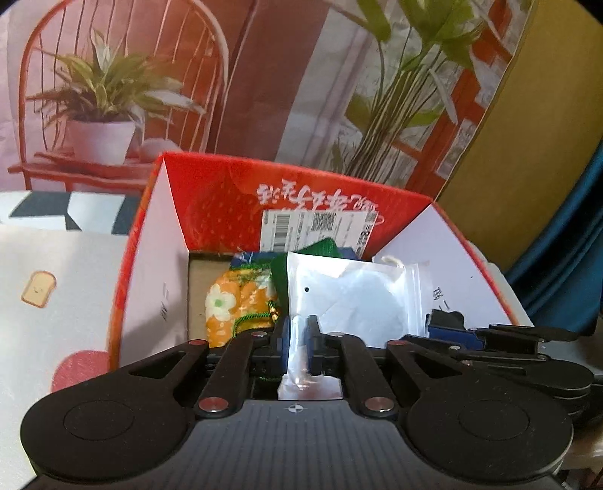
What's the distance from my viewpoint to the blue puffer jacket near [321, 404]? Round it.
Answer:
blue puffer jacket not found
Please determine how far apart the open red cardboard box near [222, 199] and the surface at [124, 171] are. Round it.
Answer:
approximately 32cm
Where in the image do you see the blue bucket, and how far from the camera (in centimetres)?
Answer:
no blue bucket in view
